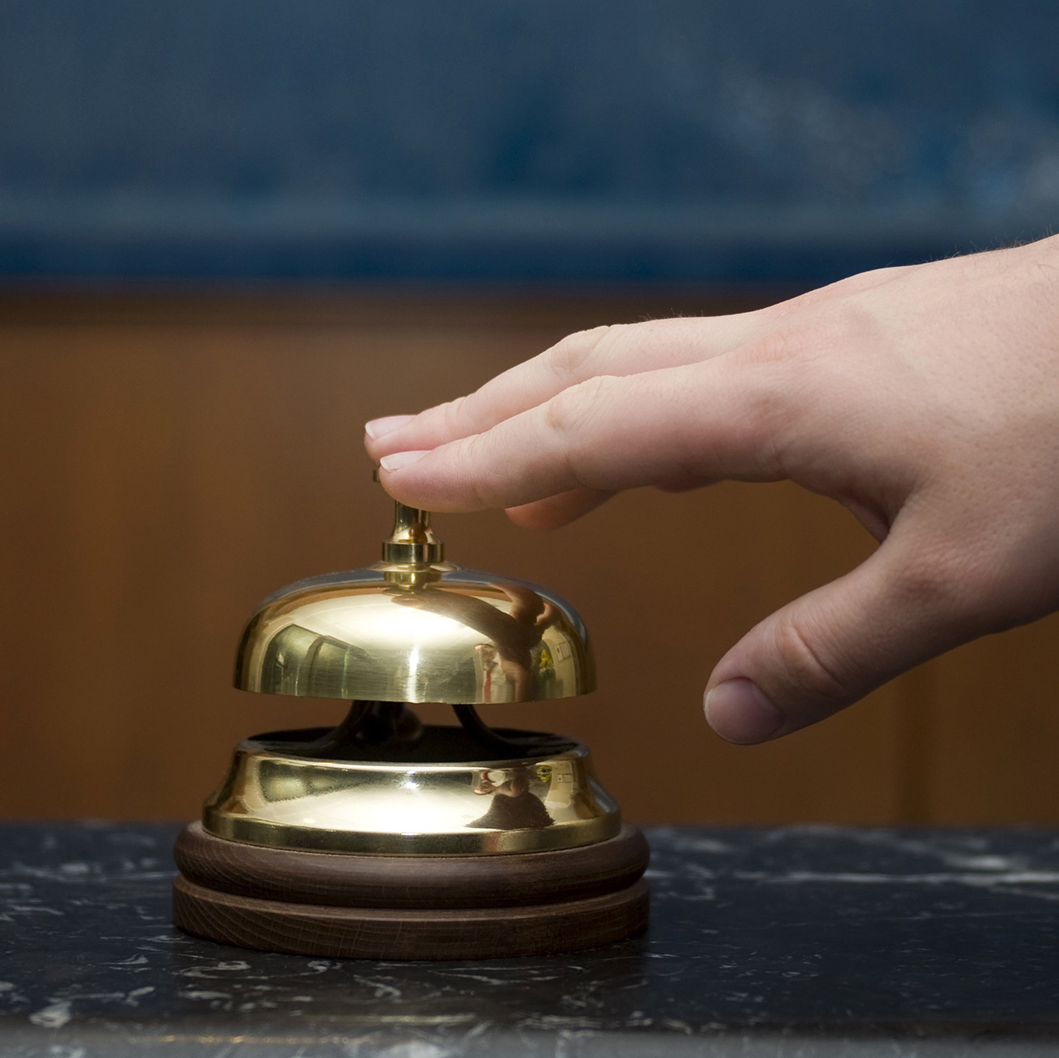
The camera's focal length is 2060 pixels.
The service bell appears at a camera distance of 43.5 cm.
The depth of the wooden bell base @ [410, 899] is 42.5 cm.
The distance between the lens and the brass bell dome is 43.6 cm.
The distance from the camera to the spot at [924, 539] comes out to 39.3 cm.
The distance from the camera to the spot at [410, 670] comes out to 43.1 cm.
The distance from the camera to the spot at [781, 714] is 41.7 cm.
